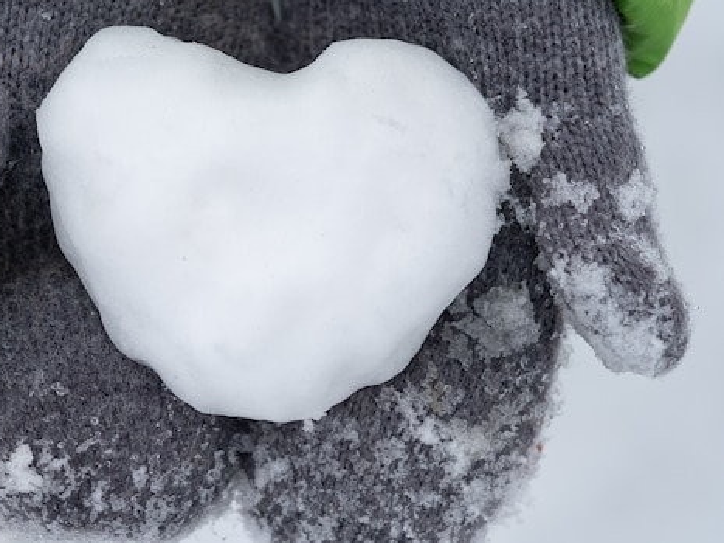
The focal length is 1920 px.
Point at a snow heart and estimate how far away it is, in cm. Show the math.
Location: (270, 210)
Endpoints: (47, 182), (489, 233)
Apparent size = sqrt((489 - 47)**2 + (233 - 182)**2) = 445 px
Actual size ~ 13.2 cm
Depth = focal length * actual size / apparent size = 1920 * 13.2 / 445 = 57.0 cm
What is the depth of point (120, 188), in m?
0.571
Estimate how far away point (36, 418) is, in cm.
58.1
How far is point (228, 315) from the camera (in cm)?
55.9
